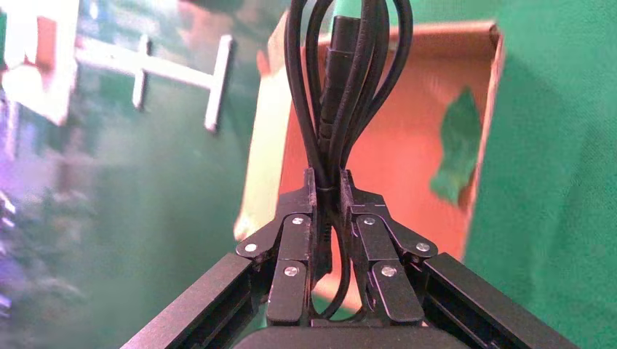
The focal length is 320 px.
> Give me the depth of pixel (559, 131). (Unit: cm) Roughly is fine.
23cm
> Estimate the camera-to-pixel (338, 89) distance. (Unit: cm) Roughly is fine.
14cm
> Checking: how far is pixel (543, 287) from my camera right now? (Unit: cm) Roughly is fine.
23cm
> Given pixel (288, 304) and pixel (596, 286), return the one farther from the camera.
pixel (596, 286)
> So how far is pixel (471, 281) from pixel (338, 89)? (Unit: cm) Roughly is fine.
9cm
